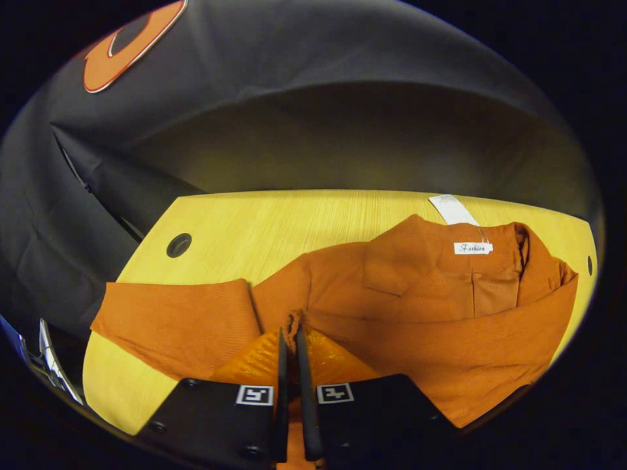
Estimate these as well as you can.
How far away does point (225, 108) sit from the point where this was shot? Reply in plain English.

From the lens, point (225, 108) is about 17.9 cm away.

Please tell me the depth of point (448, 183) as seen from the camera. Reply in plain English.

The distance between the lens and point (448, 183) is 24.6 cm.

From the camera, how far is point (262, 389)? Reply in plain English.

From the viewpoint of this photo, point (262, 389) is 6.0 cm away.

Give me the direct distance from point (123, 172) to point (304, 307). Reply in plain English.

The direct distance between point (123, 172) and point (304, 307) works out to 49.3 cm.

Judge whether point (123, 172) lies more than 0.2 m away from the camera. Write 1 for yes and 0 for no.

1

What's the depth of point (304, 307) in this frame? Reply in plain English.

The camera sees point (304, 307) at a depth of 19.5 cm.

